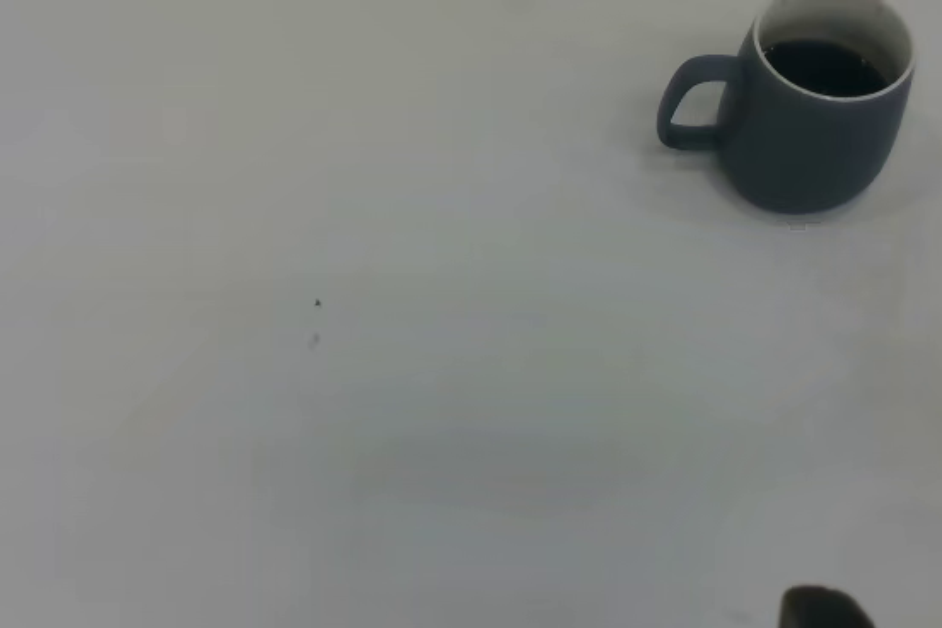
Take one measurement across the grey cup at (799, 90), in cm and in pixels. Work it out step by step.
Actual size ≈ 9.8 cm
Edges: (739, 50), (889, 151)
Size in the image = √((889 − 739)² + (151 − 50)²) = 181 px
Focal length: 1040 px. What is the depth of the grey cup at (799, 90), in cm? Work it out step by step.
Depth = focal length × actual size / size in the image = 1040 × 9.8 / 181 = 56.3 cm
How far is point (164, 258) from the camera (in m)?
0.573
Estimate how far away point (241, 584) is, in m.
0.495
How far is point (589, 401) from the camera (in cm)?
54.1
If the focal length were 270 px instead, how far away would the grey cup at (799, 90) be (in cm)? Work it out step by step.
Depth = focal length × actual size / size in the image = 270 × 9.8 / 181 = 14.6 cm
